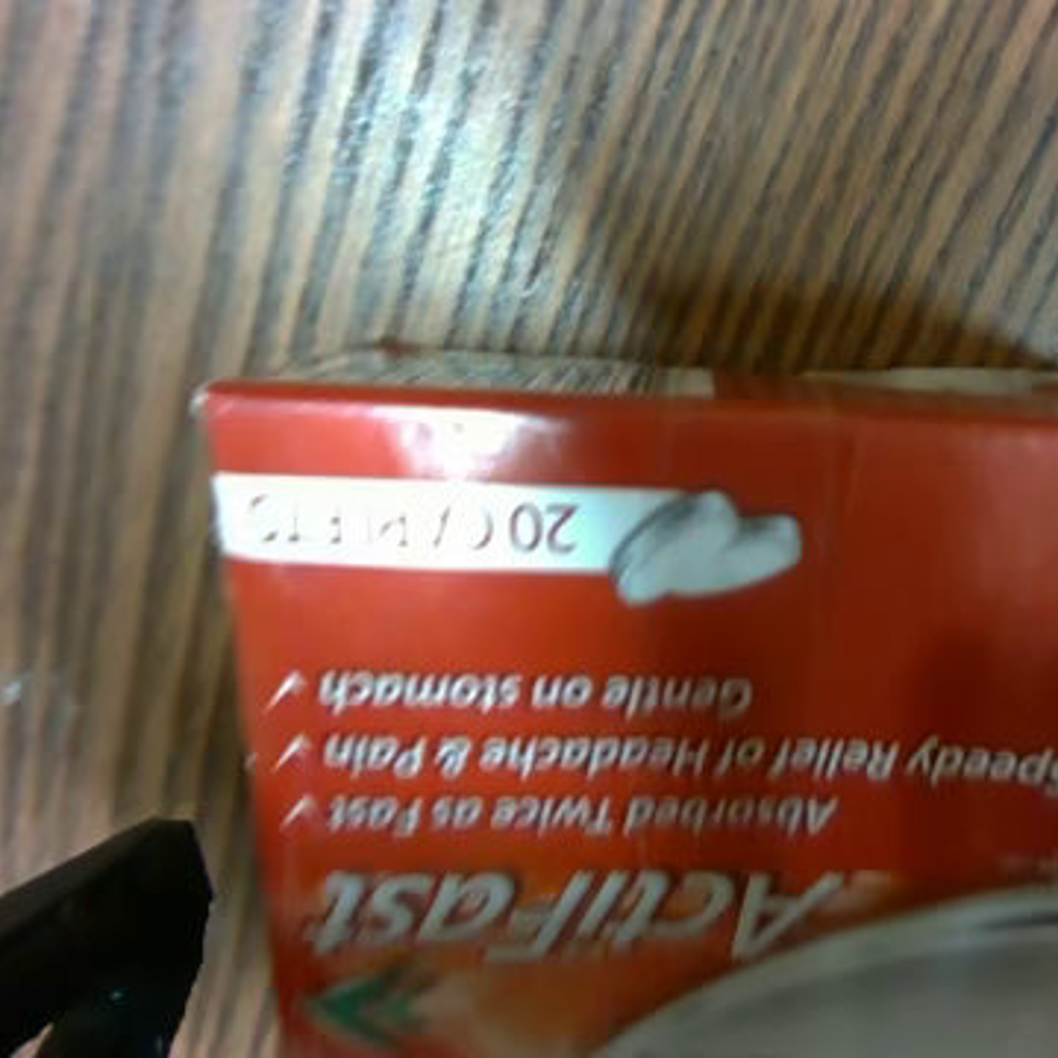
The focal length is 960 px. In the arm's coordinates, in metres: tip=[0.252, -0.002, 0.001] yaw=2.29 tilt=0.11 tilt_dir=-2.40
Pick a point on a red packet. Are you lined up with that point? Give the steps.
Red packet: pixel (724, 648)
Where the gripper would land: (644, 874)
Gap right in the picture ≈ 0.006 m
Gap up in the picture ≈ 0.034 m
Picture right, in the arm's axes = (cos(yaw), sin(yaw)) = (cos(2.29), sin(2.29)) = (-0.659, 0.752)
Picture up, in the arm's axes = (-sin(yaw), cos(yaw)) = (-0.752, -0.659)
Move = gap right × picture right + gap up × picture up = 0.006 × (-0.659, 0.752) + 0.034 × (-0.752, -0.659) = (-0.030, -0.018) m
Goal = tip + move = (0.252, -0.002) + (-0.030, -0.018) = (0.222, -0.020) m
Length of the move = √((-0.030)² + (-0.018)²) = 0.035 m
Lined up (within 0.02 m)? 0.035 ≥ 0.02, so no
